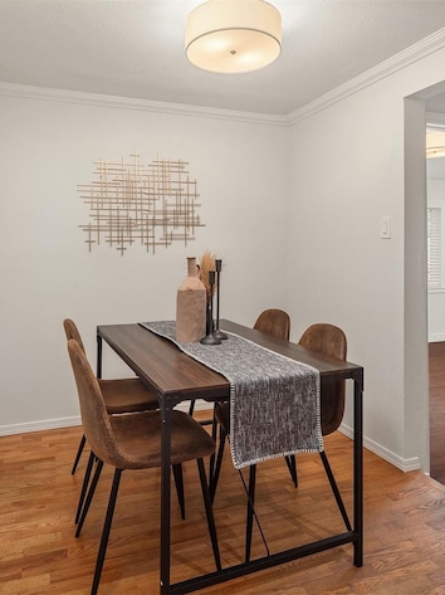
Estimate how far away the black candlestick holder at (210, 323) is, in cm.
241.8
